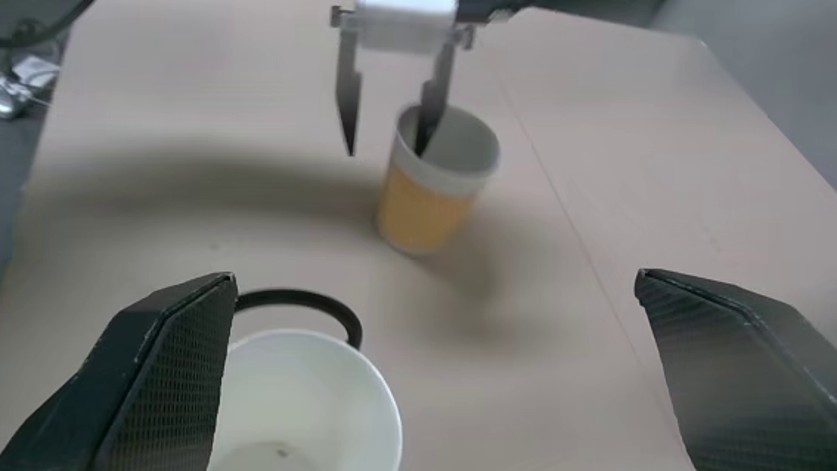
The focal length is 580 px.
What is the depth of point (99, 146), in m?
0.379
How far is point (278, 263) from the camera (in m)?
0.359
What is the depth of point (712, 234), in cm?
51.0
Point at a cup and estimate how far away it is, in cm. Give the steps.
Pixel: (430, 191)
Edge pixels: (388, 170), (480, 191)
Size in the image = √((480 − 388)² + (191 − 170)²) = 94 px
Physical size ≈ 5.8 cm
Depth = focal length × physical size / size in the image = 580 × 5.8 / 94 = 35.8 cm
